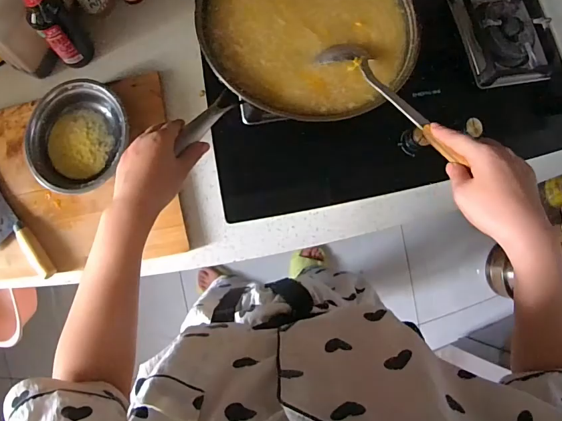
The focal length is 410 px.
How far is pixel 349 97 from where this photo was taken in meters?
0.512

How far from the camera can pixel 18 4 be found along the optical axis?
0.443 meters

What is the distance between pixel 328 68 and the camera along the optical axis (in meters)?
0.512

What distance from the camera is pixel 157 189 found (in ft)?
1.271

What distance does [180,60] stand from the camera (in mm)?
645

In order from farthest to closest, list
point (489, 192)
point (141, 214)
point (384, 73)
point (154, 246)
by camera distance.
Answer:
1. point (154, 246)
2. point (384, 73)
3. point (141, 214)
4. point (489, 192)

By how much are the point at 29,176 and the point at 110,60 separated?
0.247 m

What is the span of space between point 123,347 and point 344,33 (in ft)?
1.556

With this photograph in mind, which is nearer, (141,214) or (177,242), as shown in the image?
(141,214)

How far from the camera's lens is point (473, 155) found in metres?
0.334

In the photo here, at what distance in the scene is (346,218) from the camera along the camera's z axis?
2.138 feet

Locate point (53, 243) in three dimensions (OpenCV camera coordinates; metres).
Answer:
(-0.361, 0.068, 0.589)

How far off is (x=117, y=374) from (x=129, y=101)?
1.495 feet

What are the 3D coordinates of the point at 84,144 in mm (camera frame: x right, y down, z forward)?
(-318, -96, 603)

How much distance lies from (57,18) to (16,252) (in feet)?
1.224

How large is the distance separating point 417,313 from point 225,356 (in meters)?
1.171

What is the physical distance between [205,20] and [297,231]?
34.5cm

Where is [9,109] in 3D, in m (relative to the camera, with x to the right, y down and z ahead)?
(-0.479, -0.155, 0.592)

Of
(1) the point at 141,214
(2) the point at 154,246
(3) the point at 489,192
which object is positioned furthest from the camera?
(2) the point at 154,246

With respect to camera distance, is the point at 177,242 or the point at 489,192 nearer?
the point at 489,192

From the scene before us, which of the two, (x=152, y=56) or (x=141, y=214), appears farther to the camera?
(x=152, y=56)

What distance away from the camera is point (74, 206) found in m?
0.602

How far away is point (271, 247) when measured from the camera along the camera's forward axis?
0.639m
